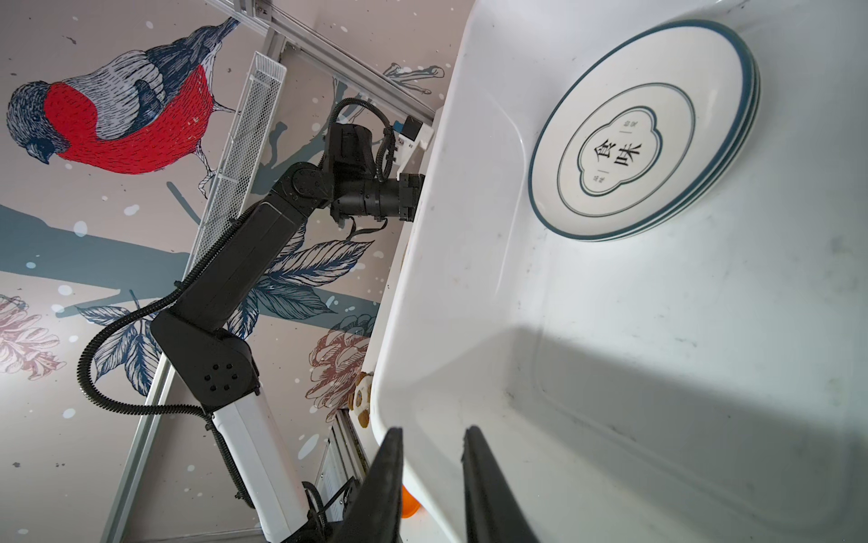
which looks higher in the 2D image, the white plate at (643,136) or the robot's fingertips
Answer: the white plate at (643,136)
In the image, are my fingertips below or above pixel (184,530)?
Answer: above
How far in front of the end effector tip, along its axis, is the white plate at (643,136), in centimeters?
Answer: 21.5 cm
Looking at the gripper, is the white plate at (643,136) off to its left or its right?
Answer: right
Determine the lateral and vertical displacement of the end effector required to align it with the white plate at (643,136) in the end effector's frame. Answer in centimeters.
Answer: 18.3 cm right / 6.3 cm up
